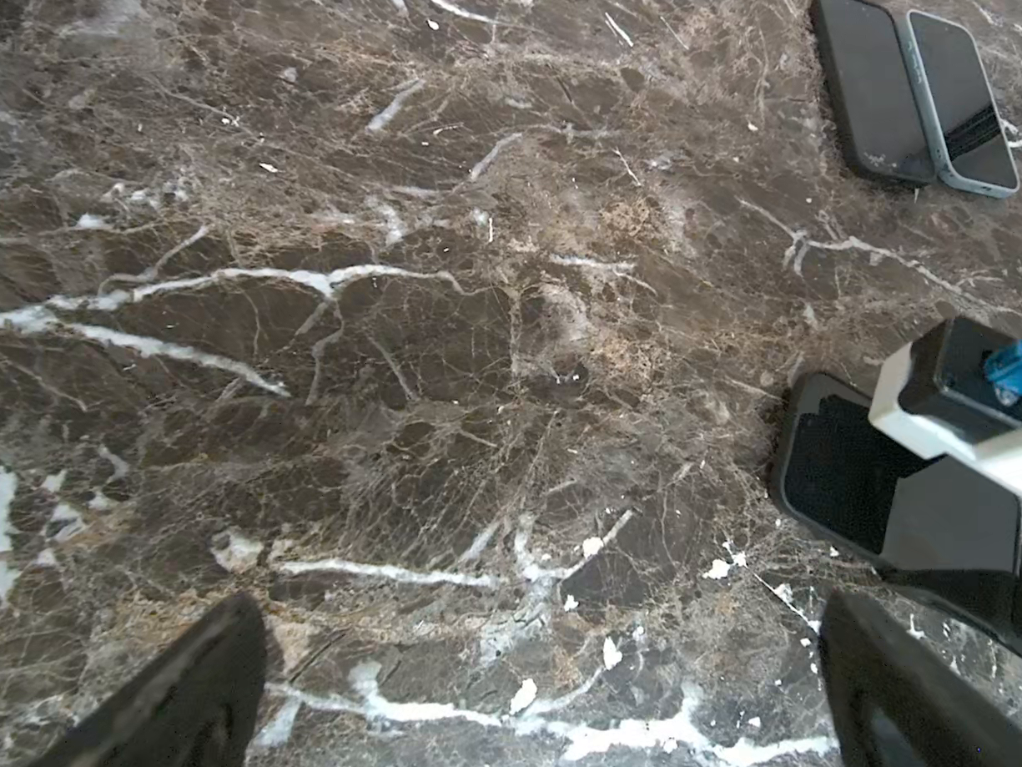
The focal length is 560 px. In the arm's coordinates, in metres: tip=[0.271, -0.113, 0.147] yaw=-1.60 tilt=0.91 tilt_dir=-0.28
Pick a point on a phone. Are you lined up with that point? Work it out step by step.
Phone: pixel (833, 488)
Going straight down, the gripper lands at: (427, 600)
Error right in the image ~ 0.200 m
Error up in the image ~ 0.044 m
Image right, in the arm's axes = (cos(yaw), sin(yaw)) = (cos(-1.60), sin(-1.60)) = (-0.029, -1.000)
Image up, in the arm's axes = (-sin(yaw), cos(yaw)) = (1.000, -0.029)
Move = error right * image right + error up * image up = 0.200 * (-0.029, -1.000) + 0.044 * (1.000, -0.029) = (0.038, -0.201) m
New position = tip + move = (0.271, -0.113) + (0.038, -0.201) = (0.309, -0.314) m
Length of the move = sqrt(0.038**2 + (-0.201)**2) = 0.205 m
Lined up (within 0.02 m)? 0.205 >= 0.02, so no
